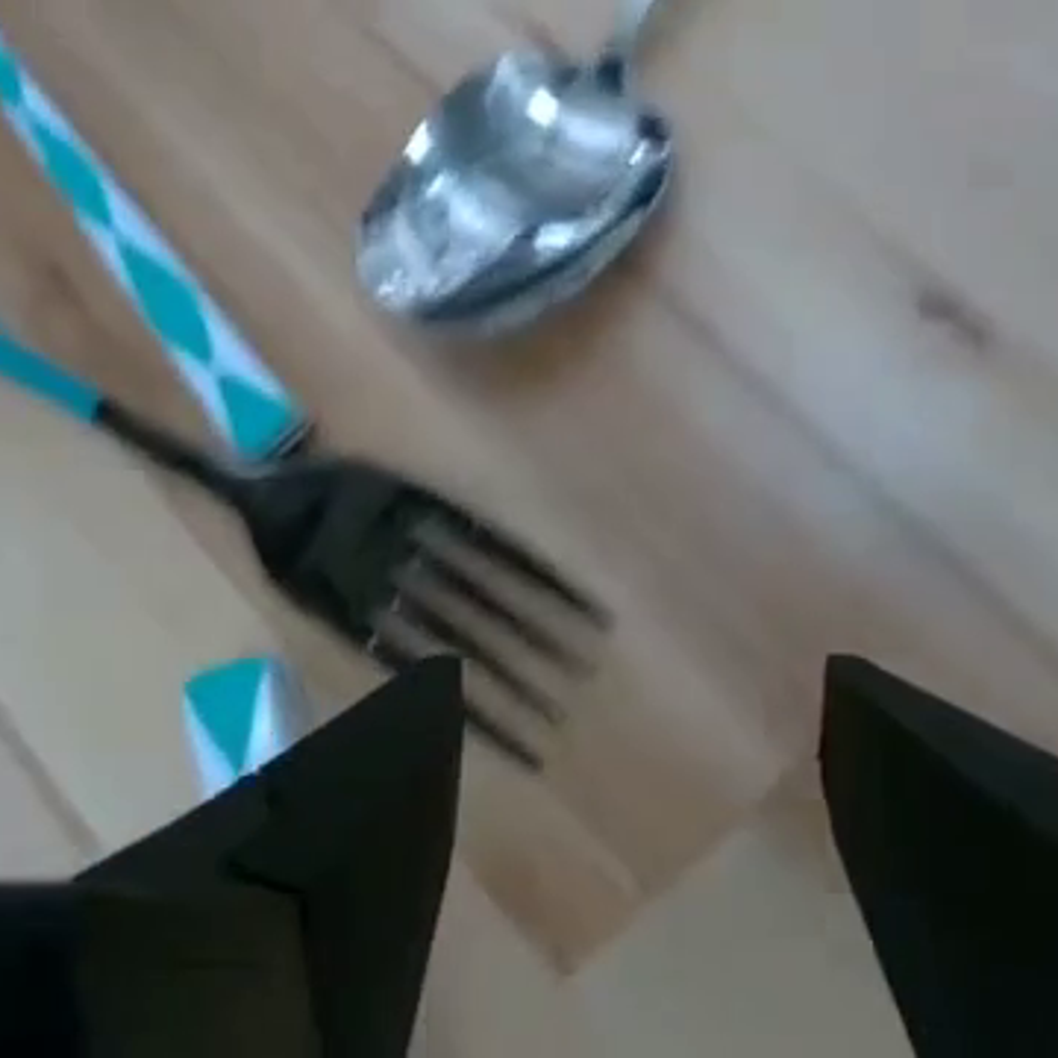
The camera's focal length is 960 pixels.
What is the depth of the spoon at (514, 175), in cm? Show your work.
Real span ≈ 4.5 cm
Edge pixels: (361, 241), (658, 114)
Span in the image = sqrt((658 - 361)^2 + (241 - 114)^2) = 323 px
Depth = focal length * real span / span in the image = 960 * 4.5 / 323 = 13.4 cm
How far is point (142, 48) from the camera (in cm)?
16.4
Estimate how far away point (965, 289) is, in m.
0.129
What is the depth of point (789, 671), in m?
0.128
